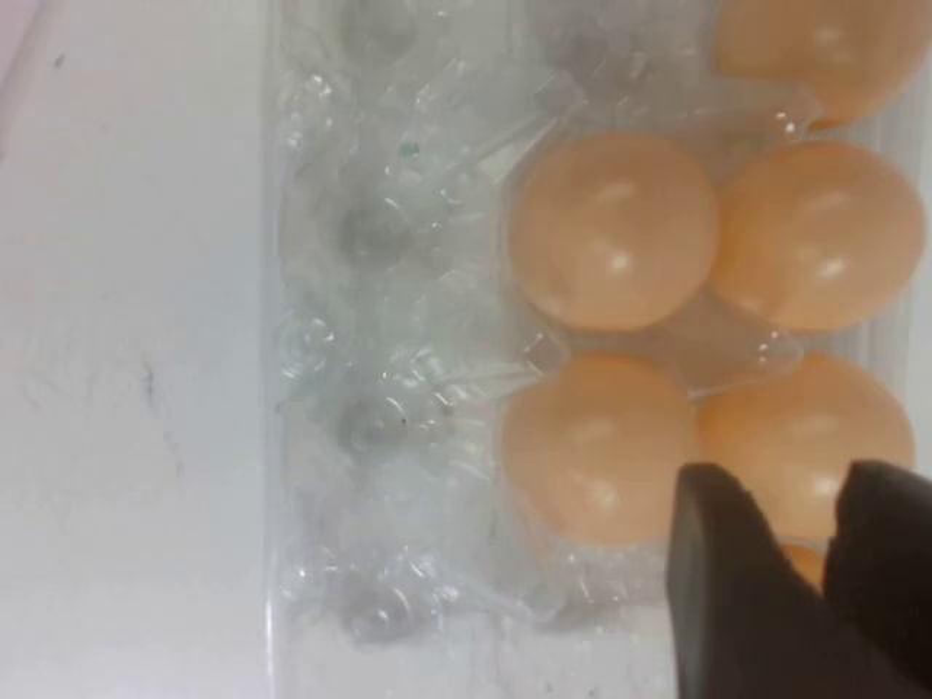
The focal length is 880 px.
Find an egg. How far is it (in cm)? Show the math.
Position in the image: (613, 232)
Opposite edges: (510, 232), (717, 232)
Apparent span = 717 − 510 = 207 px
Real span ≈ 4.8 cm
Depth = focal length × real span ÷ apparent span = 880 × 4.8 ÷ 207 = 20.4 cm
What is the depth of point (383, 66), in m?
0.225
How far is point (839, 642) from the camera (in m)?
0.072
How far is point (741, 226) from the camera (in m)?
0.204
